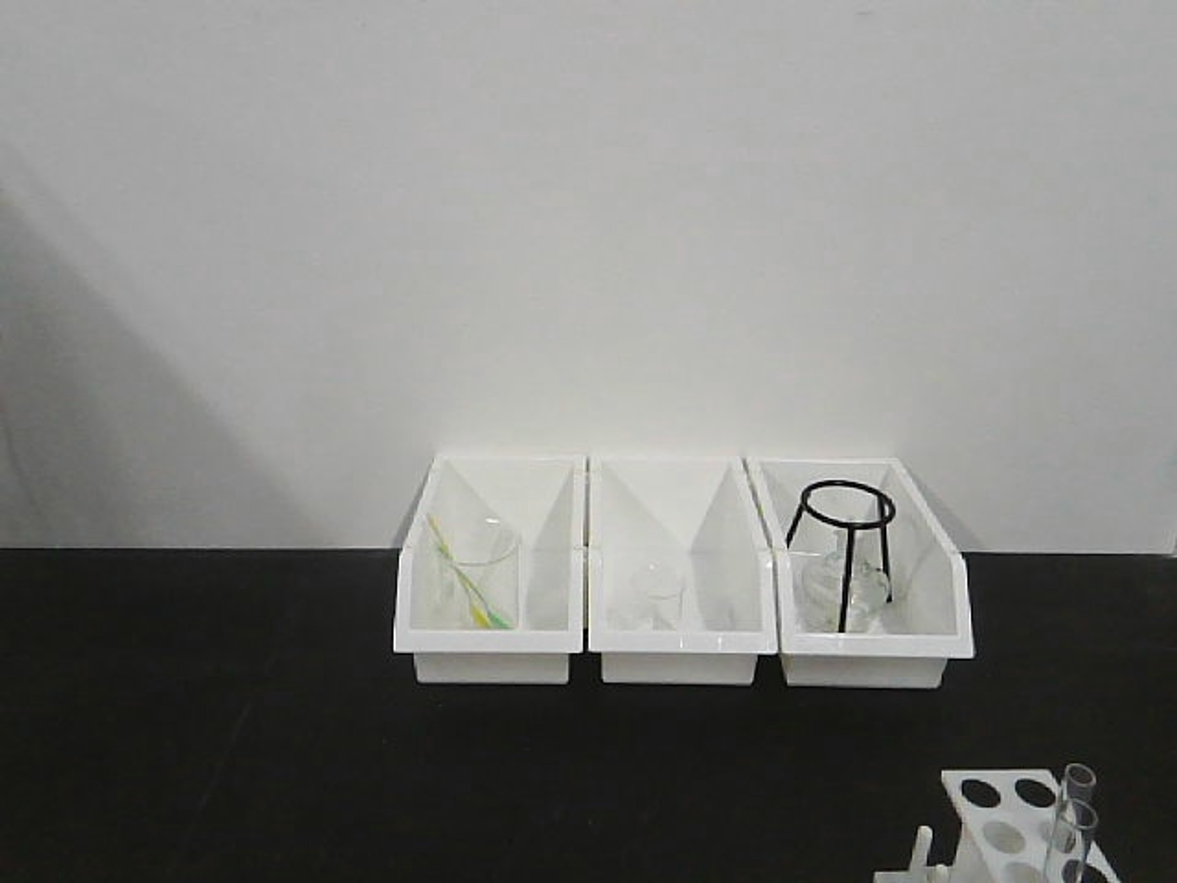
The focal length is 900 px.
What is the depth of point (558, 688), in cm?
77.6
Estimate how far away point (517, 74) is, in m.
0.775
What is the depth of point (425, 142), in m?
0.798
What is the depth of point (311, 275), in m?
0.847
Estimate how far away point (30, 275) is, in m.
0.842
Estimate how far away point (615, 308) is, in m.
0.860
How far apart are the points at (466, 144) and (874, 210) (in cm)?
37.4
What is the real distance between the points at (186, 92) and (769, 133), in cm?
50.9
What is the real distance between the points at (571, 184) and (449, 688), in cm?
45.5
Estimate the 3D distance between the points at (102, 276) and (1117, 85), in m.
0.920
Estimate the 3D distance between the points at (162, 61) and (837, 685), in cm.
78.5
